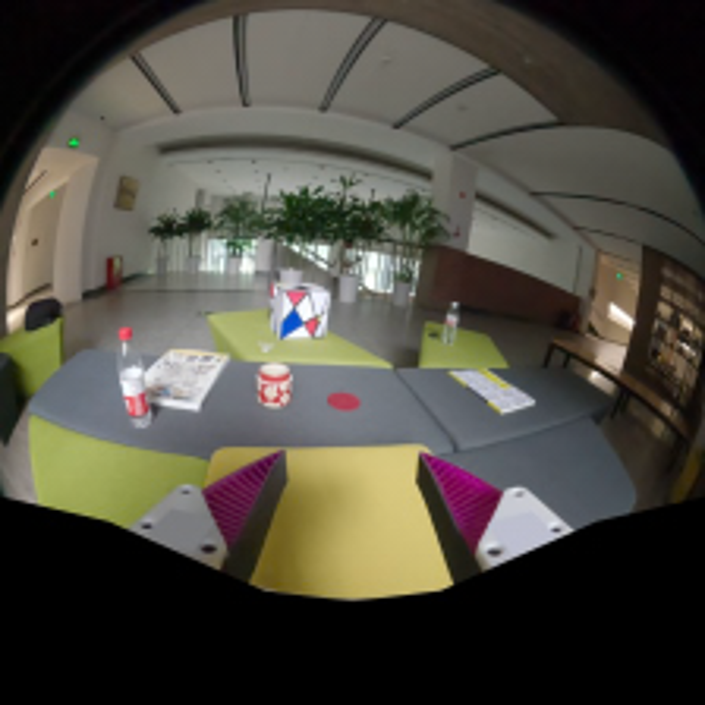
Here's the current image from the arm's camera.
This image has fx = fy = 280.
Q: How far away from the viewer does the colourful box sit in m? Leave out the unit. Don't guess: give "None" if it isn't shown.
A: 1.11
Q: The paper @ (492, 391) is how far from the camera in m? Leave out the unit. Don't guess: give "None" if it isn't shown.
A: 0.91
Q: Find any table. Give the pixel, then the depth in m. Don't guess: give "None" if it isn't shown.
A: (347, 435), 0.61 meters
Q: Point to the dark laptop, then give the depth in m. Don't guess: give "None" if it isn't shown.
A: None
